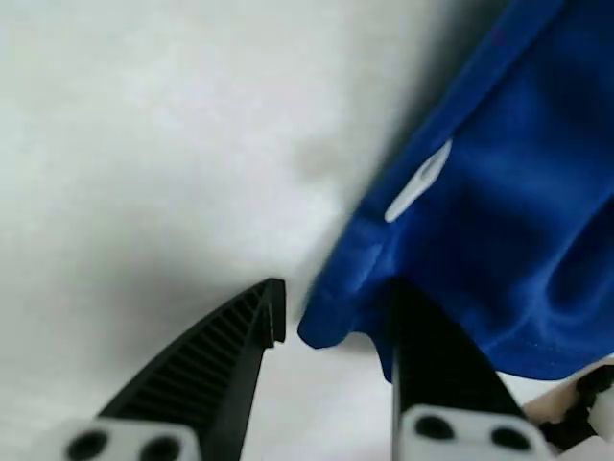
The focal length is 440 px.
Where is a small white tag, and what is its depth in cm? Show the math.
Location: (427, 173)
Edges: (389, 222), (451, 143)
Span in pixels = √((451 - 389)² + (222 - 143)²) = 100 px
Actual span ≈ 2.4 cm
Distance = focal length × actual span / span in pixels = 440 × 2.4 / 100 = 10.6 cm
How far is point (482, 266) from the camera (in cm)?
12.5
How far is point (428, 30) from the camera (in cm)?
8.9
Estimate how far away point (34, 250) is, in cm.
9.9
